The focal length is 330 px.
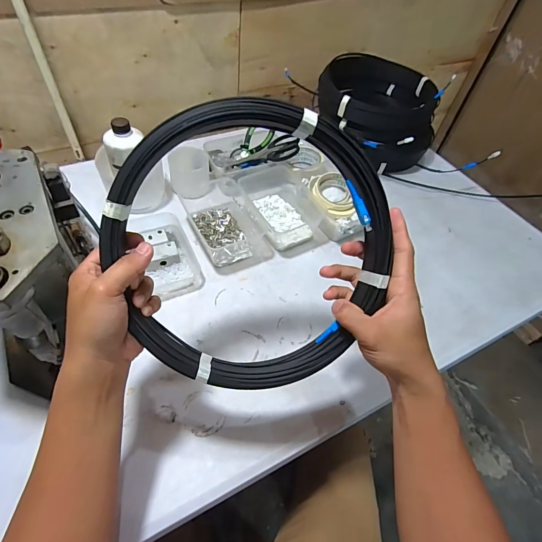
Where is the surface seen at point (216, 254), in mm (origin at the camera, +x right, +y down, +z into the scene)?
(-104, -30, 632)

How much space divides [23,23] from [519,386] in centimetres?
176.9

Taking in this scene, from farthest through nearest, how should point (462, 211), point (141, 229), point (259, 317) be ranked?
1. point (462, 211)
2. point (141, 229)
3. point (259, 317)

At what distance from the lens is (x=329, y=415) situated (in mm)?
469

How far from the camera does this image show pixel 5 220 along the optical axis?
0.357m

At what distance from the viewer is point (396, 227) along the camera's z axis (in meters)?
0.340

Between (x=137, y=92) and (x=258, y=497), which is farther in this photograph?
(x=258, y=497)

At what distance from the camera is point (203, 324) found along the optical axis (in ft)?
1.798

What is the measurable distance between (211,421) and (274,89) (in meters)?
0.927

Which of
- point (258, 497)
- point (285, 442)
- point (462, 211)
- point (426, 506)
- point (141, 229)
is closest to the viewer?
point (426, 506)

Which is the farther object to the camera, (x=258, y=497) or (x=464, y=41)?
(x=464, y=41)

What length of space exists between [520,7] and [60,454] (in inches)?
64.79

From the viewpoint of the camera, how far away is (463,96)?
139.3 cm

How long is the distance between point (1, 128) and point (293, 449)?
88.4cm

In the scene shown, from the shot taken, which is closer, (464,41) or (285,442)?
(285,442)

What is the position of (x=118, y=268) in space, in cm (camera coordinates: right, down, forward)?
(-13.7, -0.1, 29.2)

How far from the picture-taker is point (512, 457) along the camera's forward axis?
3.731ft

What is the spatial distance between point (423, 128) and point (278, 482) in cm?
104.1

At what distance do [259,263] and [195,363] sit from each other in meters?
0.329

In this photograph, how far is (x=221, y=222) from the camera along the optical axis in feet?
2.235

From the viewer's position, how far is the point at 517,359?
133.0 centimetres

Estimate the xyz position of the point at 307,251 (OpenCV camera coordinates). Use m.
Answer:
(0.070, -0.037, 0.676)

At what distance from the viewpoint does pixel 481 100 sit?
4.382 feet
